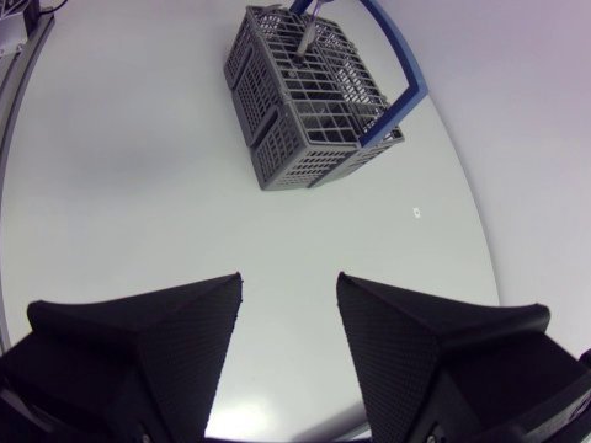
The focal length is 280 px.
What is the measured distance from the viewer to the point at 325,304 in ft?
1.098

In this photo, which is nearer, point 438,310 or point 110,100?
point 438,310

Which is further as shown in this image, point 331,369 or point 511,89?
point 511,89

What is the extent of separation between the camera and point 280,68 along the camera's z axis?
253 mm

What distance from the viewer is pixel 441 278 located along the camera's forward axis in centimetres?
45.0

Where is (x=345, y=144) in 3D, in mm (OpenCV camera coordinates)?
(48, -74, 259)

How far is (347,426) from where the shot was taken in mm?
296

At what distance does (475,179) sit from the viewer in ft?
1.956

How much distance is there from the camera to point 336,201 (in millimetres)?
389

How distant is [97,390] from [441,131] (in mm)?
751

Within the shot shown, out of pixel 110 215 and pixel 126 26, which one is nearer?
pixel 110 215

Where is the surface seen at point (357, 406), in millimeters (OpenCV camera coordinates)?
(83, 251, 311)

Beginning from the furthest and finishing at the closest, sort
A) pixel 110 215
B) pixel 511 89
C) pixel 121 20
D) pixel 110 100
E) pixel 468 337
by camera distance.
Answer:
pixel 511 89
pixel 121 20
pixel 110 100
pixel 110 215
pixel 468 337

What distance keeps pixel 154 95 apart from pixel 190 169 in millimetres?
121

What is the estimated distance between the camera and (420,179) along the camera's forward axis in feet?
1.639

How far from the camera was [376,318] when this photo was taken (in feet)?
0.265

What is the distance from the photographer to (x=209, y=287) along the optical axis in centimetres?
9.3

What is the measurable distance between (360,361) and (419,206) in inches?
17.05

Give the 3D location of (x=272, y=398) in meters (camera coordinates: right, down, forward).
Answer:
(-0.025, 0.200, 0.271)

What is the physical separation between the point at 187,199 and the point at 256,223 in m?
0.084

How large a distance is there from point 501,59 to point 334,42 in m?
0.482

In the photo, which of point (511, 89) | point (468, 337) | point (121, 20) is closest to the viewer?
point (468, 337)

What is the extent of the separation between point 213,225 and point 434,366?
11.02 inches
